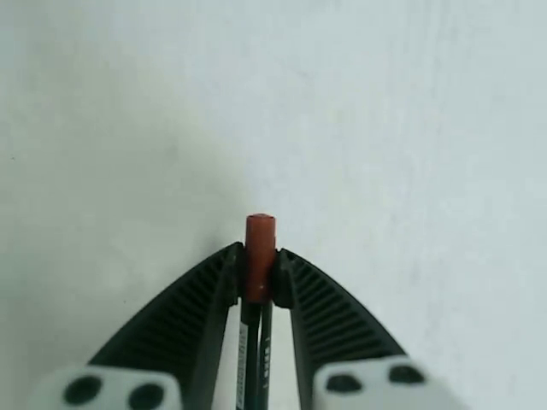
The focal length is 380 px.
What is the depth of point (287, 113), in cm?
14.4
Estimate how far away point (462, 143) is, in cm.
14.6
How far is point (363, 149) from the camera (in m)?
0.15
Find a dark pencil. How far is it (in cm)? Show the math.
Location: (258, 235)
Edges: (241, 311), (271, 313)
Size in pixels = √((271 − 241)² + (313 − 311)²) = 30 px
True size ≈ 1.0 cm
Distance = focal length × true size / size in pixels = 380 × 1.0 / 30 = 12.7 cm
